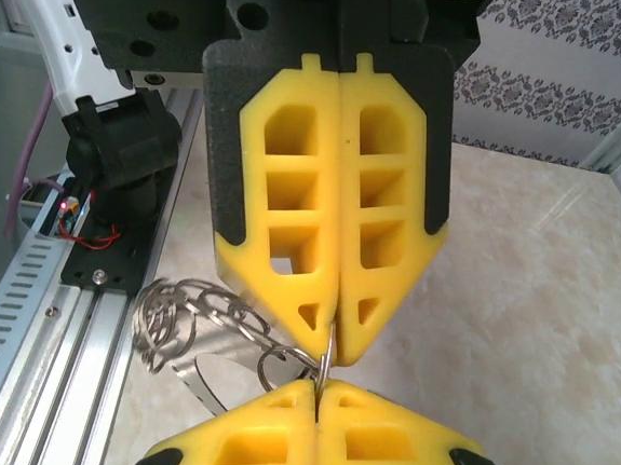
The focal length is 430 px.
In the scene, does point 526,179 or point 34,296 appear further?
point 526,179

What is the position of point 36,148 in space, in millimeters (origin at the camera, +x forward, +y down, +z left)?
(488, -96, 314)

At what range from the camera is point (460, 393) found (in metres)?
0.419

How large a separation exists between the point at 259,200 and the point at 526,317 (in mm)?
506

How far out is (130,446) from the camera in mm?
326

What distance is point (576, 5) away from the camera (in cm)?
59.8

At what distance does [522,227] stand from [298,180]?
0.598m

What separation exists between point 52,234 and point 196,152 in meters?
0.194

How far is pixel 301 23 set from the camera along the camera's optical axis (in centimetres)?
8.6

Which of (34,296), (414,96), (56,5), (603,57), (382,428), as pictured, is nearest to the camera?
(382,428)

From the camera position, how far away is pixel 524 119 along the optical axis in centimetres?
74.6

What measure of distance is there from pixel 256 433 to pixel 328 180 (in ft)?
0.161

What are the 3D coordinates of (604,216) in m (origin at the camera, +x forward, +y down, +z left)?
(0.666, -0.026, -0.469)

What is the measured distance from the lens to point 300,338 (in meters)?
0.090

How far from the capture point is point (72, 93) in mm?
328

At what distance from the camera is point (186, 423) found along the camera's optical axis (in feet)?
1.134

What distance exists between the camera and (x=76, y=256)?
0.408 metres

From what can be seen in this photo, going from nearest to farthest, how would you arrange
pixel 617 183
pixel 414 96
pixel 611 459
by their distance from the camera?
1. pixel 414 96
2. pixel 611 459
3. pixel 617 183

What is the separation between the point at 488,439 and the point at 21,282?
461 millimetres

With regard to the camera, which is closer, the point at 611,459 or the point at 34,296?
the point at 34,296

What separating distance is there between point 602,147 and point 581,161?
0.043 metres

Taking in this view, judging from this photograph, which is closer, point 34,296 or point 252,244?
point 252,244

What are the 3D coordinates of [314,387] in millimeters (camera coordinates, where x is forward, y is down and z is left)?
(85, 31, -1)
